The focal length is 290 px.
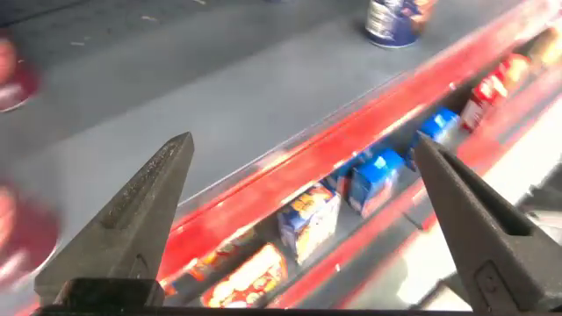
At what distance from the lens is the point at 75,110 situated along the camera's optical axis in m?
0.292

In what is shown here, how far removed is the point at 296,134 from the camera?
0.264m

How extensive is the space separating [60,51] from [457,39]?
500 millimetres

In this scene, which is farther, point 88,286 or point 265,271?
point 265,271

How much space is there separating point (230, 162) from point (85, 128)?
0.501 ft

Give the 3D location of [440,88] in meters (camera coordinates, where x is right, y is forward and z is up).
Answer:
(0.187, 0.336, 0.086)

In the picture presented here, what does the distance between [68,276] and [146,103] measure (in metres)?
0.263

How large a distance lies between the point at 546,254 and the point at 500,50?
0.430 meters

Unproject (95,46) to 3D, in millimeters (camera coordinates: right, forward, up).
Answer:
(-236, 359, 145)

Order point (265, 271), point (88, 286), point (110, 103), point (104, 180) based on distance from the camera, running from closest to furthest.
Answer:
1. point (88, 286)
2. point (104, 180)
3. point (110, 103)
4. point (265, 271)

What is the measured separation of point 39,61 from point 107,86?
111mm

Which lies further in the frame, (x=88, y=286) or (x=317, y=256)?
(x=317, y=256)

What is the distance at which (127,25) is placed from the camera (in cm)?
38.7

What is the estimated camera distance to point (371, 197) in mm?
611

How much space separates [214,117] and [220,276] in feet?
1.377

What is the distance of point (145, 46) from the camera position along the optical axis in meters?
0.360

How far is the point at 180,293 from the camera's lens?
22.62 inches

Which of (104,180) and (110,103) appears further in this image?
(110,103)

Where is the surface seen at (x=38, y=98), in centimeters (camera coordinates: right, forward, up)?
(-26.1, 30.4, 6.7)

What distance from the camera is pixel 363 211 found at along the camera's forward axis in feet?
2.094

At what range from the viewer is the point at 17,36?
37.2 cm

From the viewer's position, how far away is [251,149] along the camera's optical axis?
0.254 m

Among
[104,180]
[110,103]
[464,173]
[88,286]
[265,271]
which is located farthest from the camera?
[265,271]
